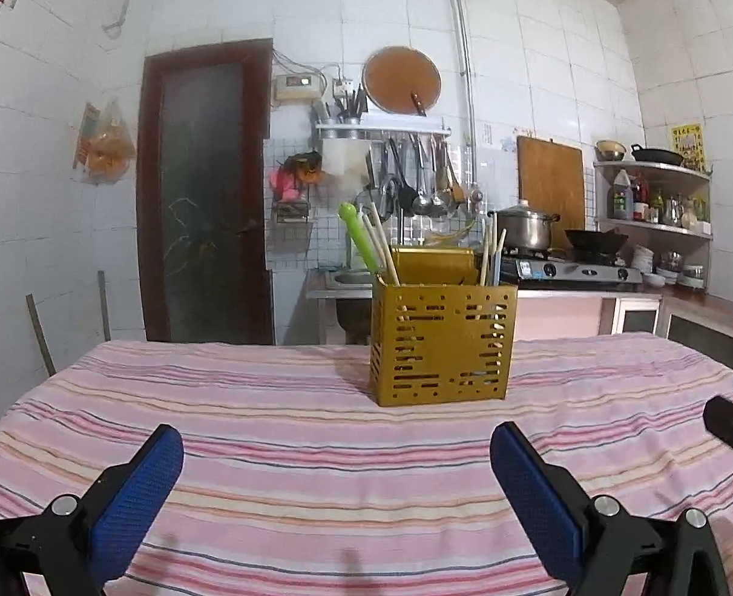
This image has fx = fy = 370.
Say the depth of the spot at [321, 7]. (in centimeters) I'd estimate 143.4cm.
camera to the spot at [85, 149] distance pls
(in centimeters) Depth: 125.9cm.
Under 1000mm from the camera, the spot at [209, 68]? Nope
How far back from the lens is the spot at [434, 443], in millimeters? Its depth is about 311mm.
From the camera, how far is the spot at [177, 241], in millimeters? 1579mm.
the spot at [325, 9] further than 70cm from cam Yep
